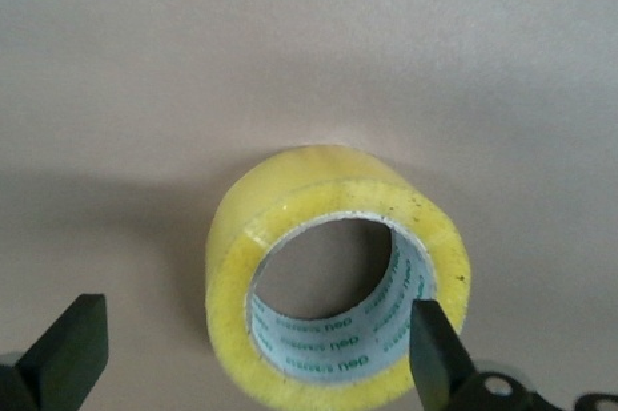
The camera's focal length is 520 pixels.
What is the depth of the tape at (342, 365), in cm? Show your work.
True size ~ 10.6 cm
Edges: (238, 383), (408, 185)
Apparent size = sqrt((408 - 238)**2 + (383 - 185)**2) = 261 px
Depth = focal length * true size / apparent size = 520 * 10.6 / 261 = 21.1 cm
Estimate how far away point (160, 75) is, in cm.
22.3
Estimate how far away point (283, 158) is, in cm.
22.9
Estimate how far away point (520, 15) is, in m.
0.242
